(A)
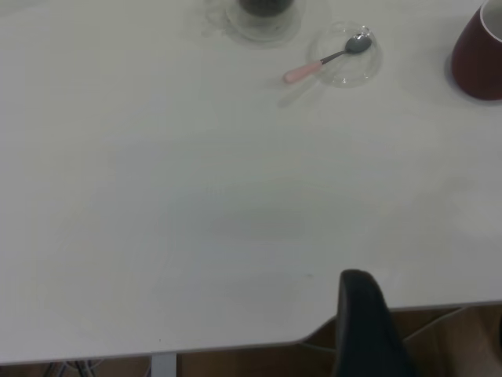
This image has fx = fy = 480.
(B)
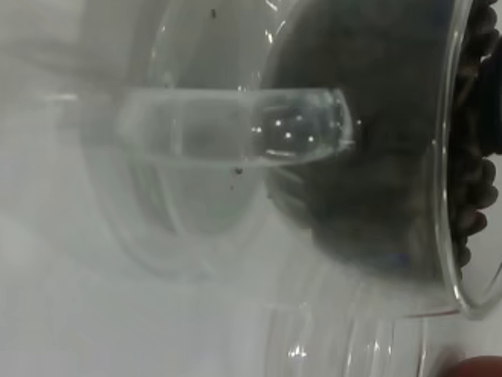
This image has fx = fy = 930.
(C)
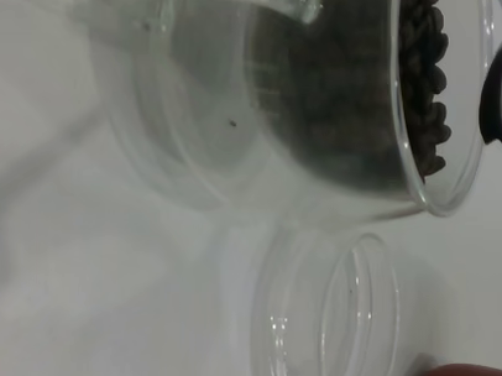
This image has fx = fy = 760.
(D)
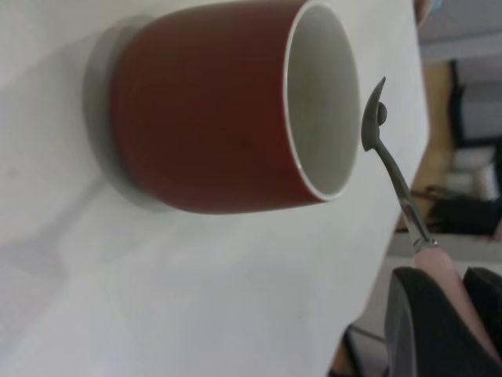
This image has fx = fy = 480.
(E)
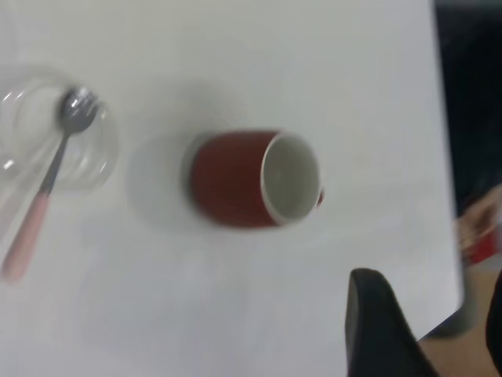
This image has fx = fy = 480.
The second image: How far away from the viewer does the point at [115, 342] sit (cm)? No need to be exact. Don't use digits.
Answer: twenty-three centimetres
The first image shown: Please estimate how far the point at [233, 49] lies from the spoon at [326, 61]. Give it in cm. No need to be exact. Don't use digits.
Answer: twelve centimetres
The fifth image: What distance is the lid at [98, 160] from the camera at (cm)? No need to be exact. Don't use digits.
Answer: thirty-six centimetres
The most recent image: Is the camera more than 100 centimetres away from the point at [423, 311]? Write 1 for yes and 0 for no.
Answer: 0
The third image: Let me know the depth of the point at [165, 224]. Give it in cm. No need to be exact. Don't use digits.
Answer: twenty-three centimetres
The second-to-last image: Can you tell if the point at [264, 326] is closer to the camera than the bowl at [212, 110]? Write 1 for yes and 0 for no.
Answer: 0
